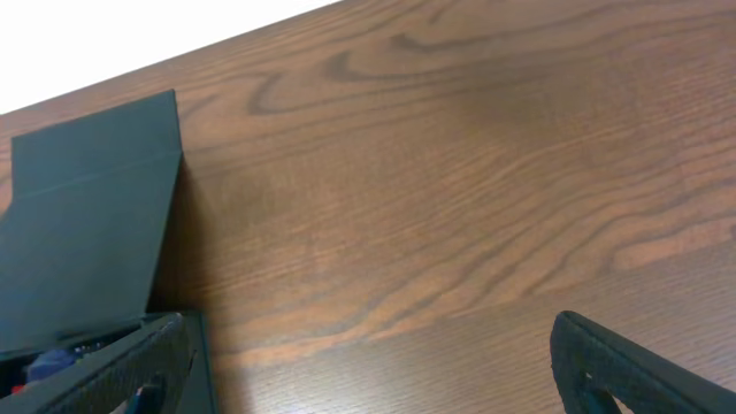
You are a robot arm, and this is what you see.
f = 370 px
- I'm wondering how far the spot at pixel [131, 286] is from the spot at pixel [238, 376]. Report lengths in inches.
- Approx. 4.9 inches.
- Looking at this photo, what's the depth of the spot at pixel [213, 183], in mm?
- Approx. 383 millimetres.
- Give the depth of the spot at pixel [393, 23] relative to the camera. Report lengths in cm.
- Approx. 39.4 centimetres.
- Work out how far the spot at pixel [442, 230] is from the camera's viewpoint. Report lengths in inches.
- Approx. 13.5 inches.
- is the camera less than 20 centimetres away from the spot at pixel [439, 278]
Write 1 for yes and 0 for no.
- 0
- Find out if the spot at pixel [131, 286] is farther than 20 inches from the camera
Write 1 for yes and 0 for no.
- 0
